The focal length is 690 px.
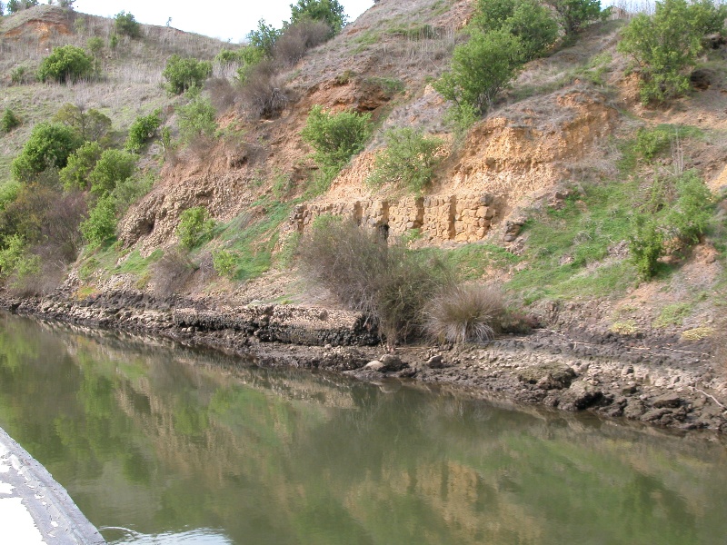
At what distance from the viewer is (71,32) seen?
230 ft

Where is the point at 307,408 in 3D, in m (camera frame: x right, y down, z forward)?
(-1.21, 2.94, 14.96)

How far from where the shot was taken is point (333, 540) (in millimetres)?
8328

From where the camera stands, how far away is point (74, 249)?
36.0 m

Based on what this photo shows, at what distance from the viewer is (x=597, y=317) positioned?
50.9 feet

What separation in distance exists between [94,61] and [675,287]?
59906 mm

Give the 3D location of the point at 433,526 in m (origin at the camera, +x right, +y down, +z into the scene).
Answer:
(0.87, 3.19, 8.68)

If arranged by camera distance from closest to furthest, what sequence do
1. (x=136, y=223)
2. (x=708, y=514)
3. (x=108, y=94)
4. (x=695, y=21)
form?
(x=708, y=514) < (x=695, y=21) < (x=136, y=223) < (x=108, y=94)

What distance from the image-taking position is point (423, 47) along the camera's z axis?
107ft

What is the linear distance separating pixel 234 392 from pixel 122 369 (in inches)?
198

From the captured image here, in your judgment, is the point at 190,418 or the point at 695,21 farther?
the point at 695,21

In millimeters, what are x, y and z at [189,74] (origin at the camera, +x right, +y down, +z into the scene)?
(-12443, -14132, 49438)

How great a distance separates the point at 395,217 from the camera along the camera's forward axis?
2295 centimetres

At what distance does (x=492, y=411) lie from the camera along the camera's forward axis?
13.9 metres

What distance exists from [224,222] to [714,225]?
19.8 m

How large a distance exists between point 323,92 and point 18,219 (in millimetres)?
18821

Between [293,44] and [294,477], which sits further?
[293,44]

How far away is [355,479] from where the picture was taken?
10570 millimetres

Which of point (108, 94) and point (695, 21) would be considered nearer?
point (695, 21)

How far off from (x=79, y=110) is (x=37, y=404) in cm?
3984

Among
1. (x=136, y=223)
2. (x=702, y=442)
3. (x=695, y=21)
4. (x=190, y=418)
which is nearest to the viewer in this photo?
(x=702, y=442)

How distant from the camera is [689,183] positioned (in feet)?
53.2

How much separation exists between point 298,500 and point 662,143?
51.8 feet
